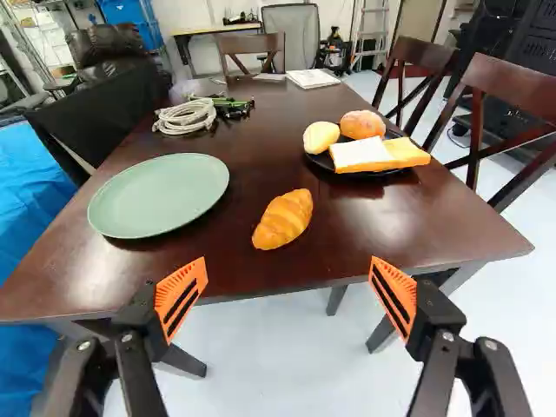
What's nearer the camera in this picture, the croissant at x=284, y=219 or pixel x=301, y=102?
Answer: the croissant at x=284, y=219
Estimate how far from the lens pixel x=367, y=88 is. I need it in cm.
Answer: 318.2 cm
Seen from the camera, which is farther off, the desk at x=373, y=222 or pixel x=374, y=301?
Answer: pixel x=374, y=301
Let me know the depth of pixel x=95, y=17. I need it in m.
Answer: 2.771 m
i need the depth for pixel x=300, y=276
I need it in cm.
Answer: 27.9 cm
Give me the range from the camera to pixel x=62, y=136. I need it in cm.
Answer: 50.3 cm
